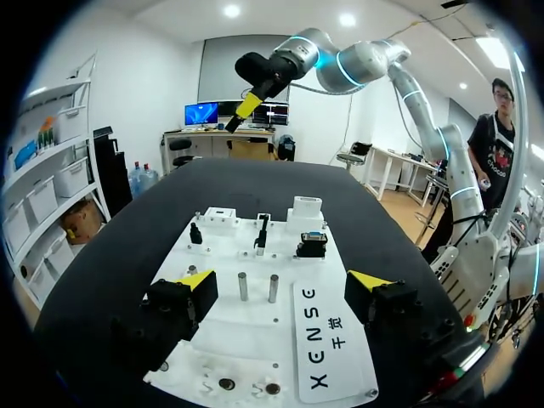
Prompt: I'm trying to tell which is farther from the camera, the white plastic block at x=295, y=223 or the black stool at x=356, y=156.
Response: The black stool.

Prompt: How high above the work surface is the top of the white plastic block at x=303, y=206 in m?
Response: About 0.063 metres.

